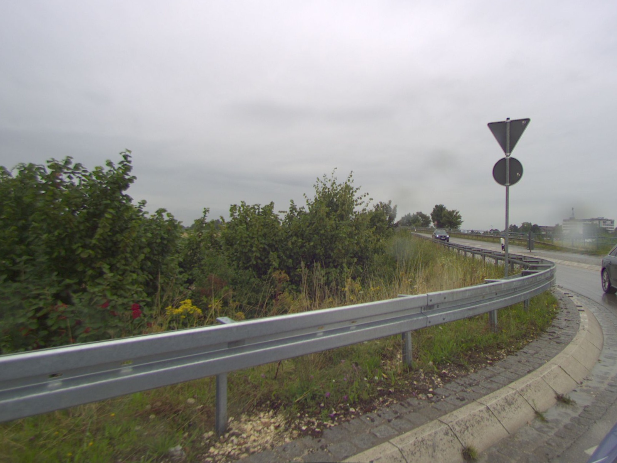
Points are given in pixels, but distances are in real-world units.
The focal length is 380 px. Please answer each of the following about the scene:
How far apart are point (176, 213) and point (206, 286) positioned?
1.42 meters

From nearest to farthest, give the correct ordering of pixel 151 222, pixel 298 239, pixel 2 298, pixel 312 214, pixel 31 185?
pixel 2 298
pixel 31 185
pixel 151 222
pixel 298 239
pixel 312 214

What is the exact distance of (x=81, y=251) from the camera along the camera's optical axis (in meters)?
5.45

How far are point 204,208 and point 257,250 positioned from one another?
2.44 metres

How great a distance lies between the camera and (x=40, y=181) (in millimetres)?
5723

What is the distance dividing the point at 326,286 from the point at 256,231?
193 centimetres

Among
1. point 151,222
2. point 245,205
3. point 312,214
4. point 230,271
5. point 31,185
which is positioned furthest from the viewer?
point 312,214

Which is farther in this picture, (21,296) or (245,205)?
(245,205)

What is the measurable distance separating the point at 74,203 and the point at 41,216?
92 cm

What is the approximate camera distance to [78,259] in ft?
20.0

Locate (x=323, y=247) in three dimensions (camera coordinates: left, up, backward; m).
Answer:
(-0.35, -0.34, -8.78)

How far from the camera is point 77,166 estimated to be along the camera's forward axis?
5.93m

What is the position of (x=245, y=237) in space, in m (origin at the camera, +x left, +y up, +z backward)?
(1.43, -0.13, -8.78)

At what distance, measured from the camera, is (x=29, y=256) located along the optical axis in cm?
499

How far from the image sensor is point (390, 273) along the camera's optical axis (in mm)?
12366

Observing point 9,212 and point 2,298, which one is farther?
point 9,212

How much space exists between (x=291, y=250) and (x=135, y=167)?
3.51 m

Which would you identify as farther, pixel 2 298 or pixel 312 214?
pixel 312 214

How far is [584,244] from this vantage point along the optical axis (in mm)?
38080

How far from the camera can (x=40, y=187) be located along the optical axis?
18.8 feet

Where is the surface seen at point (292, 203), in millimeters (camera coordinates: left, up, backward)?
(417, 686, -9889)

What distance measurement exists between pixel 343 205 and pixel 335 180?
1.00 meters

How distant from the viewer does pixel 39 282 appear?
202 inches
